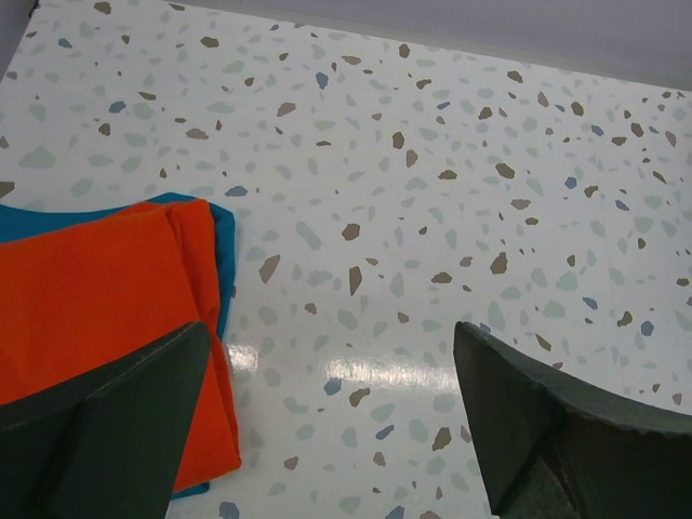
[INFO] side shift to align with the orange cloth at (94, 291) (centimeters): 17 to the left
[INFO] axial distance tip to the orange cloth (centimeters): 10
